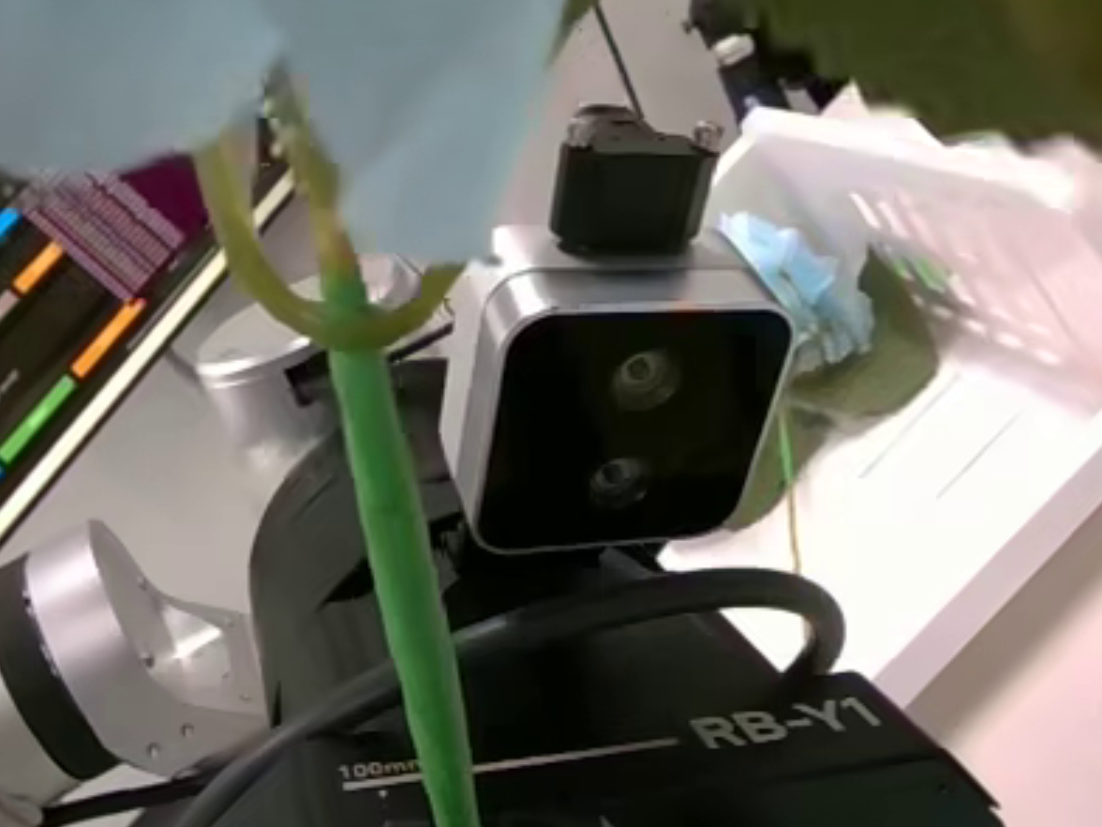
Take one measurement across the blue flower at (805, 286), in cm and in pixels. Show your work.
Real size ≈ 8.9 cm
Edge pixels: (772, 223), (845, 362)
Size in the image = √((845 − 772)² + (362 − 223)²) = 157 px
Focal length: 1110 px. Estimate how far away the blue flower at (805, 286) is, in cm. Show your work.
Distance from the camera = focal length × real size ÷ size in the image = 1110 × 8.9 ÷ 157 = 62.9 cm
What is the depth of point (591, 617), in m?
0.160
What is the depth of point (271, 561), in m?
0.232
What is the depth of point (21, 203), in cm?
172.8
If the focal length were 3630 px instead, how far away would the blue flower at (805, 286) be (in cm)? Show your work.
Distance from the camera = focal length × real size ÷ size in the image = 3630 × 8.9 ÷ 157 = 205.8 cm
